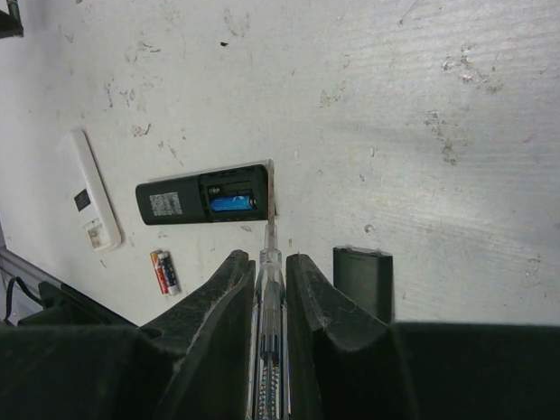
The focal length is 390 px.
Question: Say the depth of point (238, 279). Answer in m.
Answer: 0.108

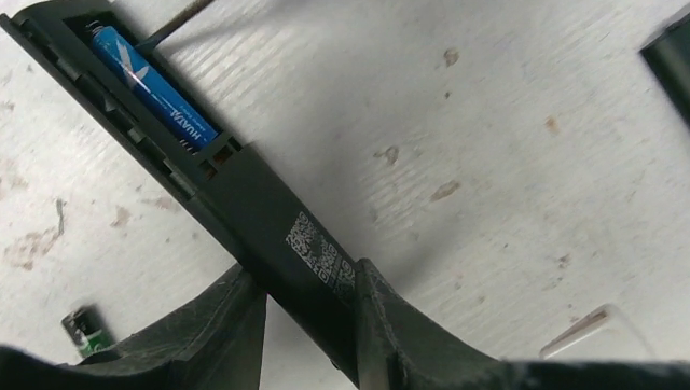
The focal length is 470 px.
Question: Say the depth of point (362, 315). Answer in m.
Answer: 0.094

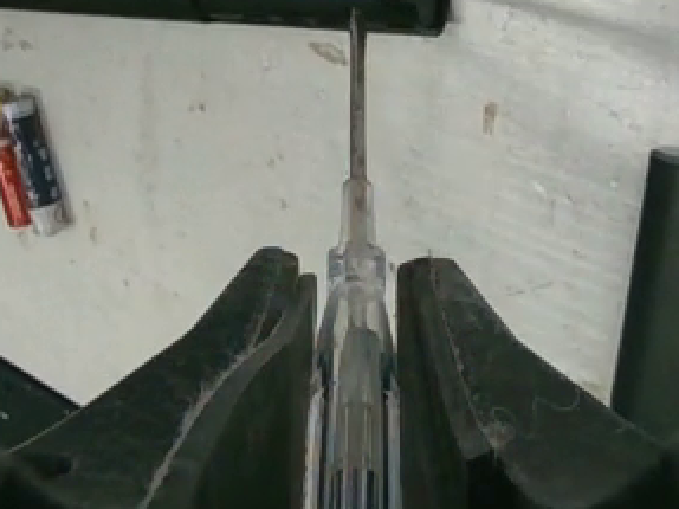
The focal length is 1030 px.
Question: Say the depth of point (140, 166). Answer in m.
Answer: 0.290

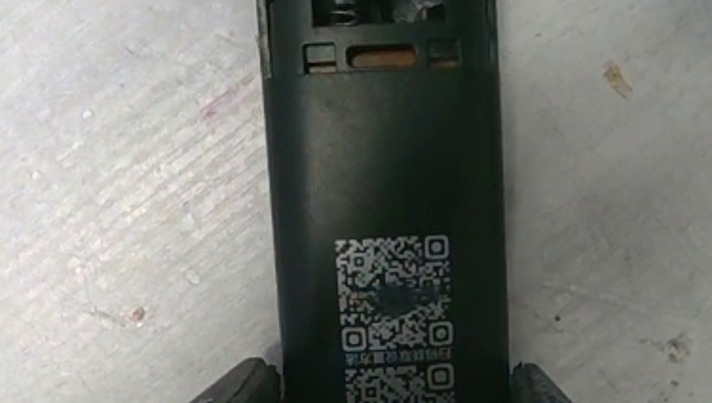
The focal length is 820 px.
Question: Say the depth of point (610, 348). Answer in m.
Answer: 0.151

